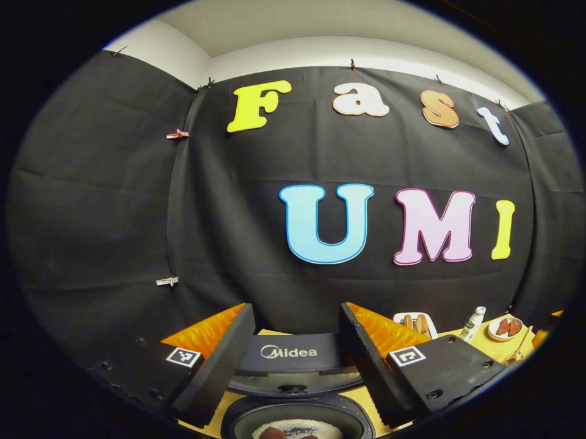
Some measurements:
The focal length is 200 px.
Prompt: From the camera's point of view, is the spot at pixel <386, 235> more than 1m away?
A) Yes
B) No
Response: B

Prompt: Which sits further from the lens, the spot at pixel <307, 267> or the spot at pixel <359, 331>?
A) the spot at pixel <359, 331>
B) the spot at pixel <307, 267>
Response: B

Prompt: Is the spot at pixel <256, 219> more than 0.3m from where the picture was taken?
A) Yes
B) No
Response: A

